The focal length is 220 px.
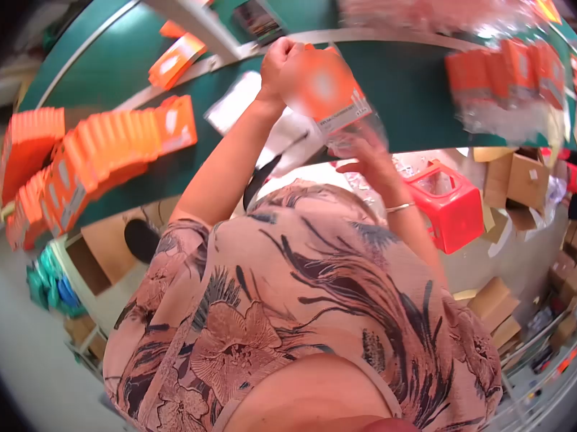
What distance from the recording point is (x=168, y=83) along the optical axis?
436 mm

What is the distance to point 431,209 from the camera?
3.038ft

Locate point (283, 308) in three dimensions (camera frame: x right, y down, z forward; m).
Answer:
(-0.004, 0.075, 0.170)

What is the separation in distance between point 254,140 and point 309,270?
191mm

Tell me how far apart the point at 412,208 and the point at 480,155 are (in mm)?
1575

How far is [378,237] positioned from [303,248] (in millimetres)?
84

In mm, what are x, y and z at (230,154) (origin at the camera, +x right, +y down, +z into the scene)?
(-81, -85, 291)

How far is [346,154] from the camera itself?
365mm

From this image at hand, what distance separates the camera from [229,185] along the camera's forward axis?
0.999 ft

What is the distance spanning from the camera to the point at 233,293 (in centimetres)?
15.9

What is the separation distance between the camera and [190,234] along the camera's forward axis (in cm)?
26.6

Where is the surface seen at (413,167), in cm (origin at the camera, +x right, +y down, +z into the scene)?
(85.7, -34.2, 132.9)

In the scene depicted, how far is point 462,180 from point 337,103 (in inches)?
49.97

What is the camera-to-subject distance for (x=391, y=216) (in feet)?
1.237

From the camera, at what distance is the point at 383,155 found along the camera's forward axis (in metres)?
0.348

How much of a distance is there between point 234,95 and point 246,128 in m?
0.251

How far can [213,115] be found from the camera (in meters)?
0.478

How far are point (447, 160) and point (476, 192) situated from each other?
1.912ft
